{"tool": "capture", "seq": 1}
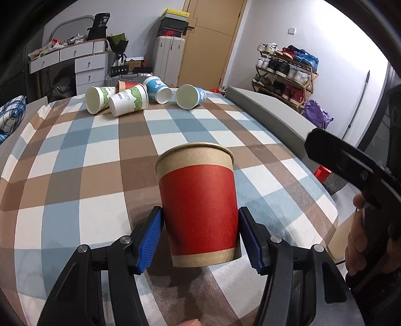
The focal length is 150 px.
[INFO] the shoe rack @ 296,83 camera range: 102.7 cm
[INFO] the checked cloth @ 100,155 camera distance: 21.4 cm
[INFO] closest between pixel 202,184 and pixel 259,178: pixel 202,184
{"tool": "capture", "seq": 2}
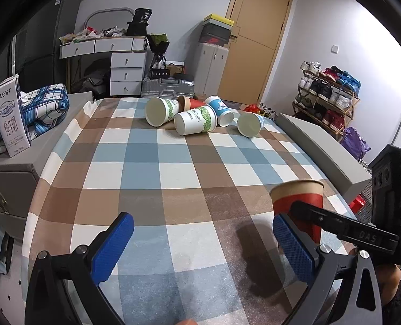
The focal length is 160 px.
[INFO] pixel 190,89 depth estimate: 140.6 cm
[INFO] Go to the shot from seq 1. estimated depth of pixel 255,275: 13.7 cm
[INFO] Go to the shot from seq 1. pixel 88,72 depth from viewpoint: 99.6 cm
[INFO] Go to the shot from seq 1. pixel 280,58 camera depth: 108.5 cm
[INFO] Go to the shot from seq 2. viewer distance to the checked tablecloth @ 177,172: 28.0 cm
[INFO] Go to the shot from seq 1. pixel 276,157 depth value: 33.1 cm
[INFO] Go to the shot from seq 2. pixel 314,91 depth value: 118.2 cm
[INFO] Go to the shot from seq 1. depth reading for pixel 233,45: 176.5 cm
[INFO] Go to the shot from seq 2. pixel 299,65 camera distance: 161.0 cm
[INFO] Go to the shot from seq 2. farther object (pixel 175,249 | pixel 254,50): pixel 254,50
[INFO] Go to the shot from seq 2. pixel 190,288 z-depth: 13.8 cm
